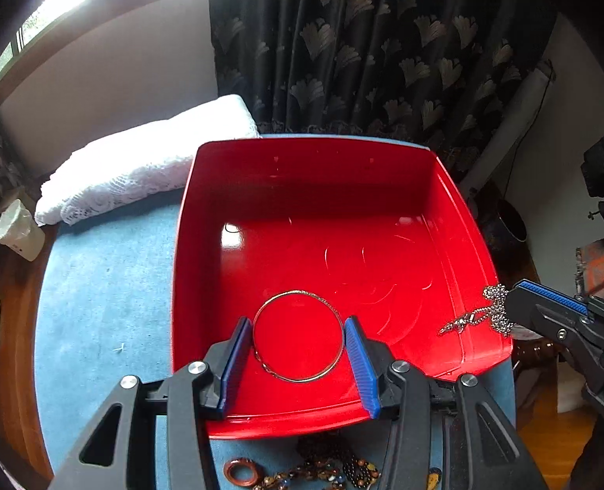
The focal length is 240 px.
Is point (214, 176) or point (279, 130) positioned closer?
point (214, 176)

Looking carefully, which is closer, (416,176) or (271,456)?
(271,456)

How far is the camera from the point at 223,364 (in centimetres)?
8.3

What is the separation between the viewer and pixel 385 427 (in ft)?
0.498

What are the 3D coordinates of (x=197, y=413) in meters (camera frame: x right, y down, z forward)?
(-0.033, 0.052, 0.056)

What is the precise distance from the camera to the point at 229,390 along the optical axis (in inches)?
2.88

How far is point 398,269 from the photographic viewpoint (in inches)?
9.11

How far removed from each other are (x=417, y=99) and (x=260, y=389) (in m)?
1.033

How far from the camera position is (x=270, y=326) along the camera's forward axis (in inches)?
7.45

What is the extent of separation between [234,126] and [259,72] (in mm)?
522

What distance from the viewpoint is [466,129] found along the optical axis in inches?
31.48

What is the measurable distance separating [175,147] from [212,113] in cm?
8.5

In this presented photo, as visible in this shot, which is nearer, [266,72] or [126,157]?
[126,157]

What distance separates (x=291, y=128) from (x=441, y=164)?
0.675 m

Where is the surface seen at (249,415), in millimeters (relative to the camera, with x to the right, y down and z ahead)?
(-41, 132, 149)

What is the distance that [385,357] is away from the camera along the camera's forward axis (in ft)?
0.274

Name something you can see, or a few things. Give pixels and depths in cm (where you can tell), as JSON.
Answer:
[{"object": "folded white lace cloth", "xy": [142, 156]}, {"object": "red tin tray", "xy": [188, 243], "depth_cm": 16.4}, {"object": "thin gold bangle", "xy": [298, 294]}, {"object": "brown ring", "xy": [241, 471]}, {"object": "chain", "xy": [489, 309]}, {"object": "blue cloth", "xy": [103, 282], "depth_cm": 18.5}]

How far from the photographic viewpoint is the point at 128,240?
213 mm
